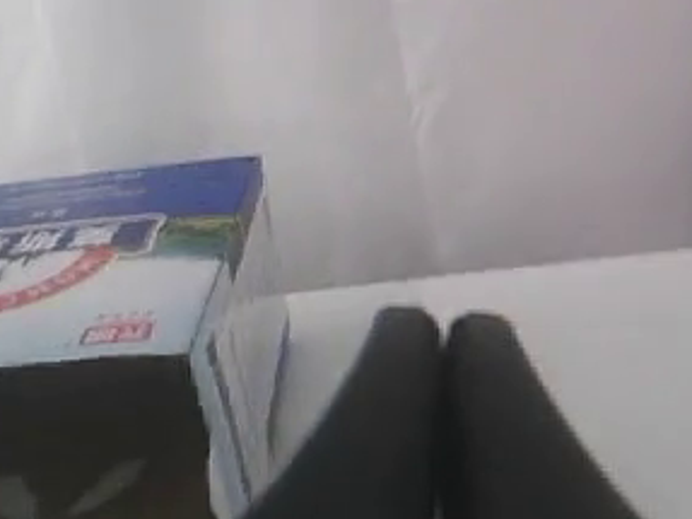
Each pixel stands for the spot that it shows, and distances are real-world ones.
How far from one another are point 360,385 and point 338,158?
80.5 cm

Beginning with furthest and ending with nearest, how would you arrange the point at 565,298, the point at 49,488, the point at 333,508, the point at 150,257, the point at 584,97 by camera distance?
the point at 584,97, the point at 565,298, the point at 49,488, the point at 150,257, the point at 333,508

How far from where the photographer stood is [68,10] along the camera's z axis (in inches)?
33.29

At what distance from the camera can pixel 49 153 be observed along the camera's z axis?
0.89 meters

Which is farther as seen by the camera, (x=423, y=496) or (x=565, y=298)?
(x=565, y=298)

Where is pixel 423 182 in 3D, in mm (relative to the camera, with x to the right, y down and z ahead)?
(59, -58, 912)

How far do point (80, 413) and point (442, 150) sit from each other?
0.33 m

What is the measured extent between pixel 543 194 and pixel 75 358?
18.26 inches

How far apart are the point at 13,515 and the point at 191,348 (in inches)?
7.74

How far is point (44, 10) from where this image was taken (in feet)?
2.78

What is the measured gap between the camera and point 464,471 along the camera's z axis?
91 mm

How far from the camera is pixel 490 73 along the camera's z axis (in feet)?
2.87

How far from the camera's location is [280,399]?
2.462 feet

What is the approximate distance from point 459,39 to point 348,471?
79.9cm

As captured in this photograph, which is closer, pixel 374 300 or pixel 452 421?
pixel 452 421

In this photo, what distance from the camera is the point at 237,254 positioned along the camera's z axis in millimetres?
657

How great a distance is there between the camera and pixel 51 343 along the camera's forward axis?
56.9 cm

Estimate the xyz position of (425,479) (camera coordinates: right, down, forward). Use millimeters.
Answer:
(6, 16, 90)

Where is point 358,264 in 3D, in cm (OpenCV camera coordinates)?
(1.0, 0.4, 94.1)

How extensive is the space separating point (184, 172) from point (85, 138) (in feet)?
0.56

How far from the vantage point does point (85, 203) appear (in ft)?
2.37

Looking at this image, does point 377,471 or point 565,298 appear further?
point 565,298

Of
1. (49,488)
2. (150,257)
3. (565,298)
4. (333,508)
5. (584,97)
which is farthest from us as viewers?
(584,97)
